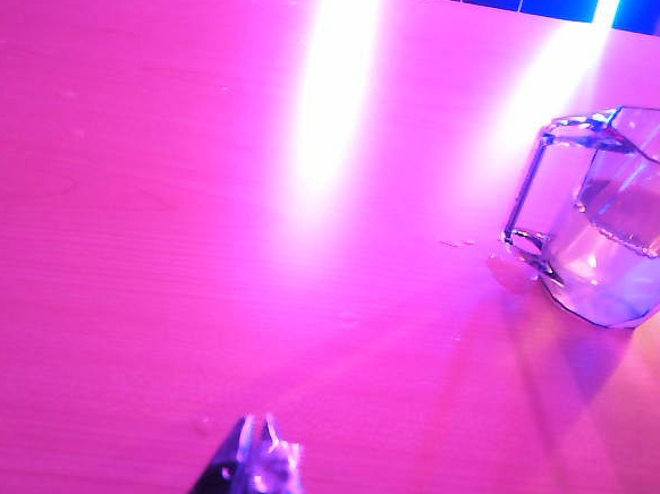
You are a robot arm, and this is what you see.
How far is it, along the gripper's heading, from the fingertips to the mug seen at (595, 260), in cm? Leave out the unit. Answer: 16.7
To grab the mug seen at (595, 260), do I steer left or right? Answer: right
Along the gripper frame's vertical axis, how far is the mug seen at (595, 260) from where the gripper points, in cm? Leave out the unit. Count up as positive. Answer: -6.4
